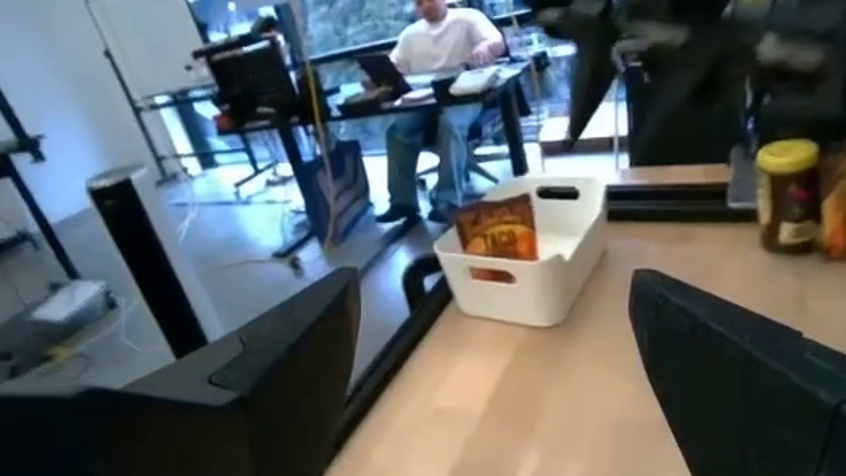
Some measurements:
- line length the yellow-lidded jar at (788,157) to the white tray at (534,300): 27.6 cm
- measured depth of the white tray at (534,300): 50.4 cm
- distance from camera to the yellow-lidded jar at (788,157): 49.0 cm
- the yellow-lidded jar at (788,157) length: 11.1 cm
